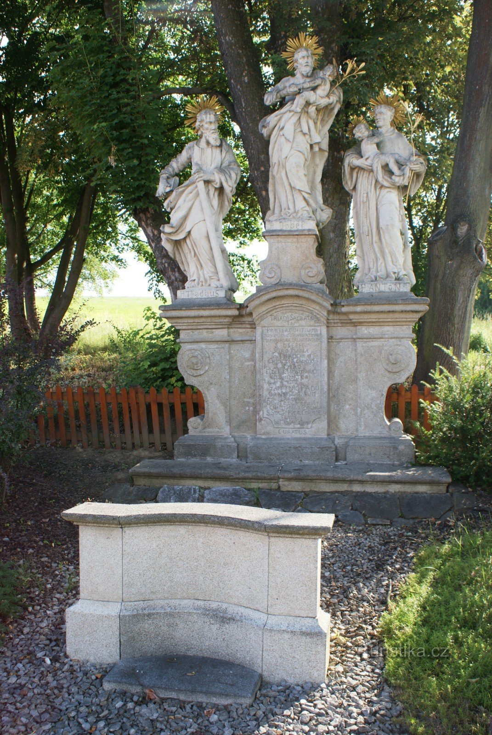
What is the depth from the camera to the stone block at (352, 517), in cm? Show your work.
Edges: (337, 515), (364, 519)
Physical size across the view ≈ 24.4 cm
Size in the image = √((364 - 337)² + (519 - 515)²) = 27 px
Focal length ≈ 630 px
Depth = focal length · physical size / size in the image = 630 · 24.4 / 27 = 569.3 cm
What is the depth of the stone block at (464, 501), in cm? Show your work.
Edges: (452, 500), (476, 500)
Physical size across the view ≈ 21.6 cm
Size in the image = 476 - 452 = 24 px
Depth = focal length · physical size / size in the image = 630 · 21.6 / 24 = 567.0 cm
